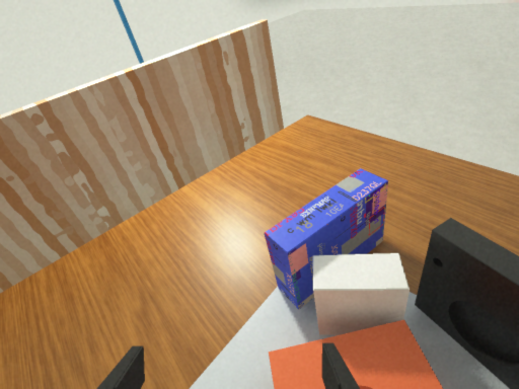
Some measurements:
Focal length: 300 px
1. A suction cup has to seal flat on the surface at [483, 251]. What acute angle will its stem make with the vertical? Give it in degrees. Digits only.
0
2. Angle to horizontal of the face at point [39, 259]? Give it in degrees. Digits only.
90
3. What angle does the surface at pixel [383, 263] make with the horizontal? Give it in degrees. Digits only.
0
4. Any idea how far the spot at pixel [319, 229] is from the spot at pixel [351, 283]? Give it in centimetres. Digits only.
5
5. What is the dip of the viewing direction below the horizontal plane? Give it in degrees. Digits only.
38
